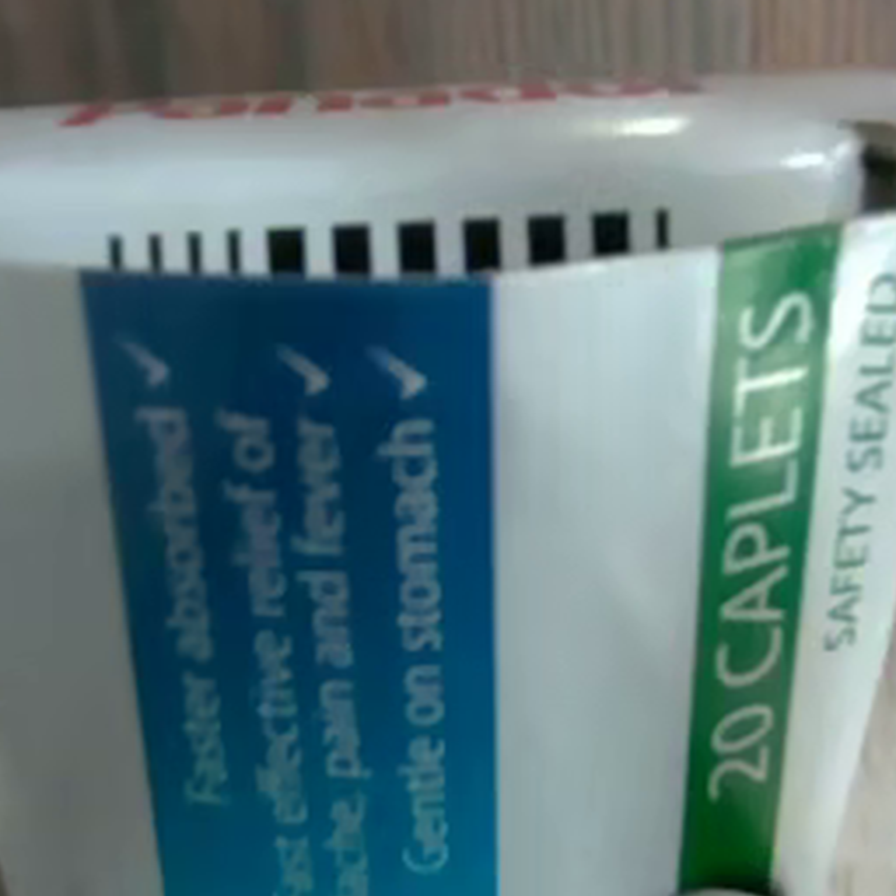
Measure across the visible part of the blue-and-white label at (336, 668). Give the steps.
Real span ≈ 1.6 cm
Endpoints: (138, 672), (492, 665)
Apparent span = √((492 − 138)² + (672 − 665)²) = 354 px
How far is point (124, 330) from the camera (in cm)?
4.6
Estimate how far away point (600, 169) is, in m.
0.049
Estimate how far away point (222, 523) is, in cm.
4.9
